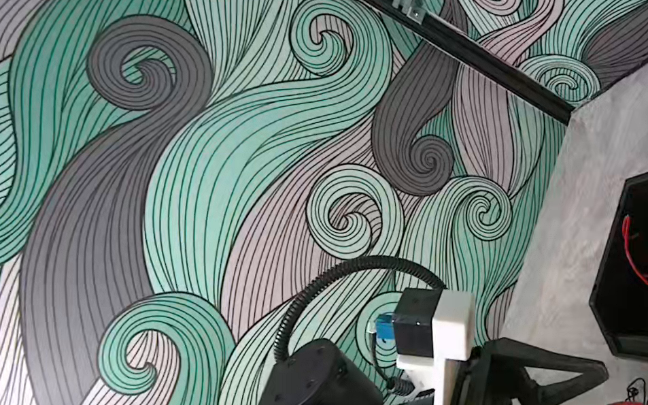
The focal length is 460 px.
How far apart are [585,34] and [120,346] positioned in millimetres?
892

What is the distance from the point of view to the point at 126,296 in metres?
0.831

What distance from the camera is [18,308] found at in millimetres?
821

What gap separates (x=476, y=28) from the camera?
87.6 centimetres

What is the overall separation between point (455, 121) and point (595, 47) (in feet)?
0.937

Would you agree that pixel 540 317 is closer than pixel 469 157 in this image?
Yes

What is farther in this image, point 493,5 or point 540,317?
point 493,5

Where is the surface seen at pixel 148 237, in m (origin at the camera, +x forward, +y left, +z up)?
(0.849, 0.260, -0.060)

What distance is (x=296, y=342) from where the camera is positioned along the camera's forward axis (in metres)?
0.829

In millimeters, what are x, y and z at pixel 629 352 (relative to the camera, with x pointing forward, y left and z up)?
(392, -307, -140)

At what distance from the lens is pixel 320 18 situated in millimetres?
928

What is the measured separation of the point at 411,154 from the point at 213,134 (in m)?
0.340

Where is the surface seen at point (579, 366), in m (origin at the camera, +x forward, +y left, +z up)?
(0.270, -0.171, -0.103)

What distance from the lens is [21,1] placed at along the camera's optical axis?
89.3 centimetres

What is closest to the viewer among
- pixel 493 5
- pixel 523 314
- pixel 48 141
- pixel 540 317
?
pixel 540 317

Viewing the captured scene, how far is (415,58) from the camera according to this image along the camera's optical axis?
92.9cm

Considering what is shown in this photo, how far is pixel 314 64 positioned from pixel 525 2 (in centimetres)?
38.6

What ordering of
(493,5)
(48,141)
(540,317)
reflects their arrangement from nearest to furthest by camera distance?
(540,317), (493,5), (48,141)

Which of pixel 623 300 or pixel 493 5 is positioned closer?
pixel 623 300

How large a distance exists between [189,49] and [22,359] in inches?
20.06

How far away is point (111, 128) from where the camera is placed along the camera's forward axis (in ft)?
2.867

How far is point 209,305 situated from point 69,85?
0.370m

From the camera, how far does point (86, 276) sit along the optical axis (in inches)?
32.82
